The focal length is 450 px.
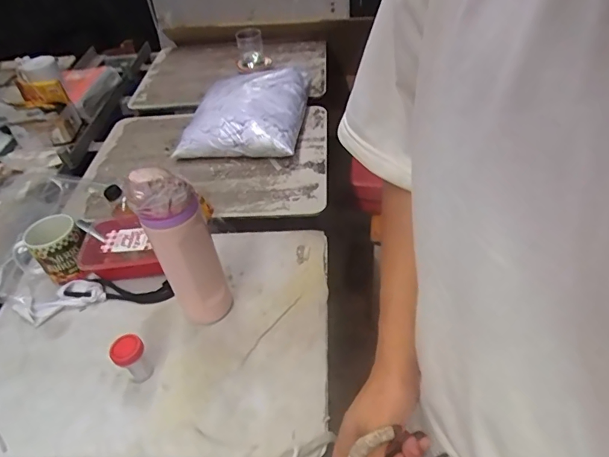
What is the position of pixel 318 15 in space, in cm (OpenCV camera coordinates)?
(5.1, -80.6, 171.1)

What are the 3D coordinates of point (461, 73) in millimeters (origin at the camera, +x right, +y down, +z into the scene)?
(93, -91, 269)

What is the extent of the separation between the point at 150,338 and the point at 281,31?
1146 millimetres

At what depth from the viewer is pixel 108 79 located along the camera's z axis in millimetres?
1289

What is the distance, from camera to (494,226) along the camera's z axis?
273 millimetres

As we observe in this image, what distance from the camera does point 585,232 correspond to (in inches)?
8.96

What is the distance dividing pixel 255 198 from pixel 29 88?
68.6cm

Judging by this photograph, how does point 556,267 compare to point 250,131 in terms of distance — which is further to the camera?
point 250,131

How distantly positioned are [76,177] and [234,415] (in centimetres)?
68.8

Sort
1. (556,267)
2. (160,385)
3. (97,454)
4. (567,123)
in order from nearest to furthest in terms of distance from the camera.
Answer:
1. (567,123)
2. (556,267)
3. (97,454)
4. (160,385)

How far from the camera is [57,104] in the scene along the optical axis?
1.071 metres

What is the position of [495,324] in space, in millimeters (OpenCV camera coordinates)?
(125, 63, 300)

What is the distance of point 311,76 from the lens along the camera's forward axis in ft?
3.958

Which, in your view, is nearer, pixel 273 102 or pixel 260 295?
pixel 260 295

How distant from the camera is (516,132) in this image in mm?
243

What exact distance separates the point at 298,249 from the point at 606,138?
620 millimetres

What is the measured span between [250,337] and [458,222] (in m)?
0.453

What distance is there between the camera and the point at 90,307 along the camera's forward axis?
748mm

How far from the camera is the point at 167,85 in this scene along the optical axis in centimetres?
132.4

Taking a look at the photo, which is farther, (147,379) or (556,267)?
(147,379)

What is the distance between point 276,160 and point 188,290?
0.431 meters

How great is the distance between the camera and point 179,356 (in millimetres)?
667

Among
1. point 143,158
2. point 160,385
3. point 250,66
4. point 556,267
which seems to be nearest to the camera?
point 556,267
